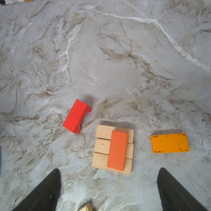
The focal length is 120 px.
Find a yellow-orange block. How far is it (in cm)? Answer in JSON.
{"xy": [170, 143], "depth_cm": 20.8}
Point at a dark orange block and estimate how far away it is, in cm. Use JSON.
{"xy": [117, 150], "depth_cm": 21.2}
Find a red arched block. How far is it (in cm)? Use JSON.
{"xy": [76, 115], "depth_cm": 24.6}
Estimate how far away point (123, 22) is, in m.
0.31
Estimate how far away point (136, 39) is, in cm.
29.0
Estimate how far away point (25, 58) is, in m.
0.37
